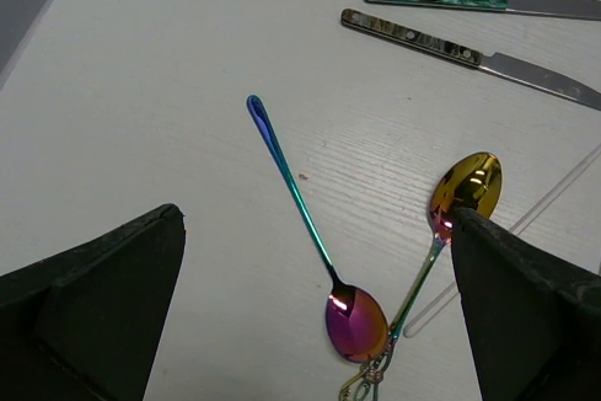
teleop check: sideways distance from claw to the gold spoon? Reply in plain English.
In the left-right direction, the gold spoon is displaced from the claw by 9.8 cm to the right.
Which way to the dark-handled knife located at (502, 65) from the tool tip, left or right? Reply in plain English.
From the hand's current position, the dark-handled knife located at (502, 65) is to the right.
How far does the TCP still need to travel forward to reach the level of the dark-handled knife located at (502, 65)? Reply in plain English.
The along-axis distance from the fingertips to the dark-handled knife located at (502, 65) works out to 21.7 cm.
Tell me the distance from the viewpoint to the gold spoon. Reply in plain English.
Relative to the camera, the gold spoon sits at a depth of 32.6 cm.
